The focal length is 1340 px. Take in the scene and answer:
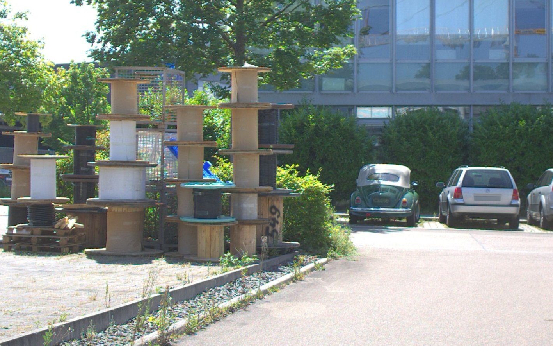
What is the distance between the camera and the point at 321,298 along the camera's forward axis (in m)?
16.0

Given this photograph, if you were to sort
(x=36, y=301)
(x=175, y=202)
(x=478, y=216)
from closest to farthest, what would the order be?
(x=36, y=301)
(x=175, y=202)
(x=478, y=216)

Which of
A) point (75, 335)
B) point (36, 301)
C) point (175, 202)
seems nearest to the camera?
point (75, 335)

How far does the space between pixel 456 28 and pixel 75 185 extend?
70.4 ft

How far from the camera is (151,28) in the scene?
34.4 metres

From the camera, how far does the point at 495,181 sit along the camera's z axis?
104ft

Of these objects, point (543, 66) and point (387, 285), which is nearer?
point (387, 285)

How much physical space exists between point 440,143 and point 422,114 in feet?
3.80

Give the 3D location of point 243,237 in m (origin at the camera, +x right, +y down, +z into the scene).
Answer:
(-0.50, 0.95, 19.87)

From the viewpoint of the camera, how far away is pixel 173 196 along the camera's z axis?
20.7m

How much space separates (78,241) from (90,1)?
14427 millimetres

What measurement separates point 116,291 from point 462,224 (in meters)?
18.3

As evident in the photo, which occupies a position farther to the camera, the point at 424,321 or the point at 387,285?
the point at 387,285

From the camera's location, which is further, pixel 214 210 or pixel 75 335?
pixel 214 210

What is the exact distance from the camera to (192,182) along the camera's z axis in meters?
19.7

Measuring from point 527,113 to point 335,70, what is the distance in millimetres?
6409

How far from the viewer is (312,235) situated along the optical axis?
2203 cm

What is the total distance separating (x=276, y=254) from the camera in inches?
750

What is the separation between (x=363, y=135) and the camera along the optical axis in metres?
37.9

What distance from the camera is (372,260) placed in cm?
2129

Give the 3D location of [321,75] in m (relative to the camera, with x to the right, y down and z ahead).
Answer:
(1.16, -2.51, 34.63)

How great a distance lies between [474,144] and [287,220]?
61.7ft

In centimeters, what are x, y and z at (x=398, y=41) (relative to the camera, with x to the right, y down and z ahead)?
(382, -406, 4188)
